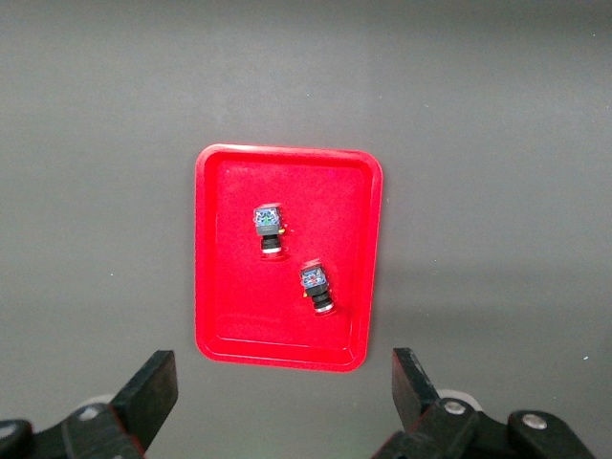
Query: Would a ruler show the red tray as wider than 50 cm?
Result: No.
